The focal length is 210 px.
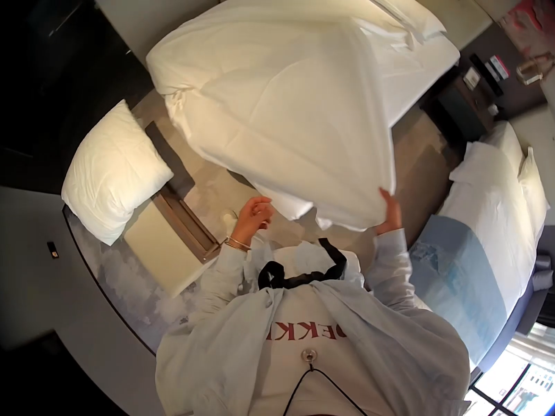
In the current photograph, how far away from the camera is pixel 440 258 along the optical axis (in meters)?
0.811

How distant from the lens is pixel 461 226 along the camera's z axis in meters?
0.821

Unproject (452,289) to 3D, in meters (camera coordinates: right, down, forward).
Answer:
(0.881, 0.428, 0.754)

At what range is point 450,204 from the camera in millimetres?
952

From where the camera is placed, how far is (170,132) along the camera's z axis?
55.47 inches

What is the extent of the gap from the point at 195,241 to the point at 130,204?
1.328ft

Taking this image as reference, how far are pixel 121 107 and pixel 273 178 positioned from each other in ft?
3.485

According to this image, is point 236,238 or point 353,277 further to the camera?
point 353,277

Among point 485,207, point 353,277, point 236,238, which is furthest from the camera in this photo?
point 485,207

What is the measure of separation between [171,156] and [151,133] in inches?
12.08

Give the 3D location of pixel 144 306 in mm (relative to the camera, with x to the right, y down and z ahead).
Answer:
(-1070, 775, 1310)

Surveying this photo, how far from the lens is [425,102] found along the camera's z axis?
4.568 feet

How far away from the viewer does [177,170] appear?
139.1cm

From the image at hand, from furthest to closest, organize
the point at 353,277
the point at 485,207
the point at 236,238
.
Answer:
the point at 485,207 > the point at 353,277 > the point at 236,238

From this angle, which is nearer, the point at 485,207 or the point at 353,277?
the point at 353,277

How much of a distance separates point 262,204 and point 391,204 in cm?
30.6

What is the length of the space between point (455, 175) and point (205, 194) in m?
1.707

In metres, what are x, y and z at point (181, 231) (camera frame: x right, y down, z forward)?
(-0.516, 0.128, 1.056)

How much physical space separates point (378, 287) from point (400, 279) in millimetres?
52

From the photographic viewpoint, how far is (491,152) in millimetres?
864

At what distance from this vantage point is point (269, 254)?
604mm

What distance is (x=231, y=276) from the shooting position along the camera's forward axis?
413 millimetres
